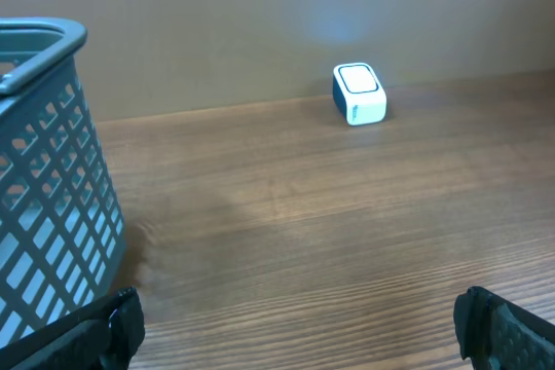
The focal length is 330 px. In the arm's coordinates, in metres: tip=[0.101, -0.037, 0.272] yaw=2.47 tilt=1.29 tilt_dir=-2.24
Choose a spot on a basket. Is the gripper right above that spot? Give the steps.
Basket: at (48, 216)
Spot straight below the gripper: below the image
Offset right in the image ~ -0.214 m
Offset up in the image ~ 0.140 m
Image right, in the arm's axes = (cos(yaw), sin(yaw)) = (cos(2.47), sin(2.47)) = (-0.783, 0.622)
Image up, in the arm's axes = (-sin(yaw), cos(yaw)) = (-0.622, -0.783)
Move = offset right * image right + offset up * image up = -0.214 * (-0.783, 0.622) + 0.140 * (-0.622, -0.783) = (0.080, -0.243) m
New position = tip + move = (0.101, -0.037) + (0.080, -0.243) = (0.181, -0.280) m
Distance to move = sqrt(0.080**2 + (-0.243)**2) = 0.256 m
Lined up (within 0.02 m)? 0.256 >= 0.02, so no
